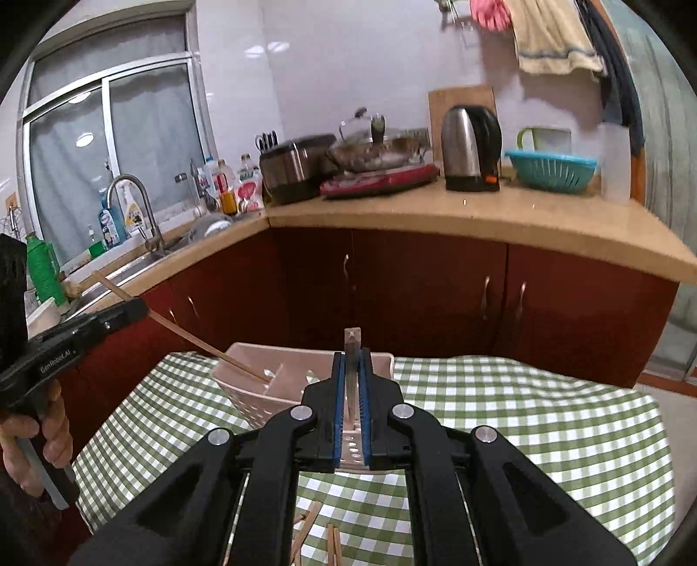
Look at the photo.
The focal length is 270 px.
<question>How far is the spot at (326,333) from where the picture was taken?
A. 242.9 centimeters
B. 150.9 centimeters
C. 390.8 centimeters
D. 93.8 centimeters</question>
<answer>D</answer>
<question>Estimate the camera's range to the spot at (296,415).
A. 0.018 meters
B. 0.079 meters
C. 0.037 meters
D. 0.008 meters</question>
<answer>B</answer>
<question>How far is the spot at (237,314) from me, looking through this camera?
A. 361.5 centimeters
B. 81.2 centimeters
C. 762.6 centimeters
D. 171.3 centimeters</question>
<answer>B</answer>
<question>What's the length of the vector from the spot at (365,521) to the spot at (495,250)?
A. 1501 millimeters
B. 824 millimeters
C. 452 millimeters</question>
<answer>C</answer>
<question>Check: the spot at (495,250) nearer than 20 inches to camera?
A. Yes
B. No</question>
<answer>A</answer>
